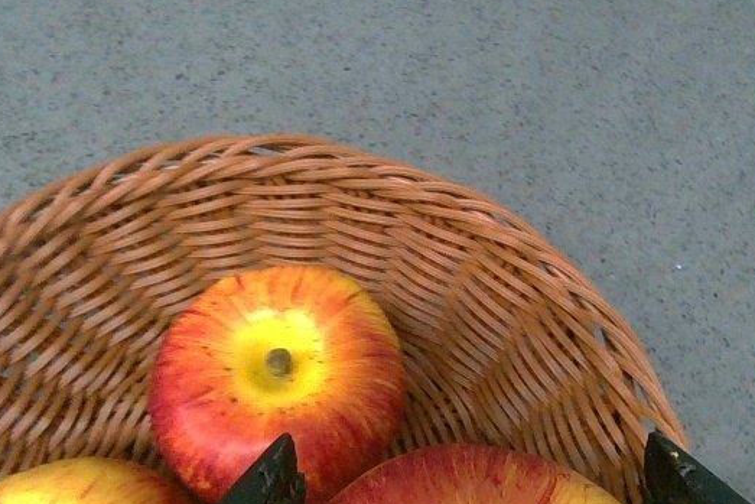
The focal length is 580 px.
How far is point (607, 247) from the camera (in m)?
0.27
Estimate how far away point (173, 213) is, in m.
0.19
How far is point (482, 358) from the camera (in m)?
0.21
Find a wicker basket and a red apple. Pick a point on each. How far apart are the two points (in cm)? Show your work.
Wicker basket: at (68, 286), depth ≈ 18.4 cm
Red apple: at (283, 350), depth ≈ 14.8 cm
Difference across the image ≈ 8.0 cm
Depth difference = 18.4 - 14.8 = 3.6 cm
Distance = √(difference across the image² + depth difference²) = √(8.0² + 3.6²) = 8.8 cm
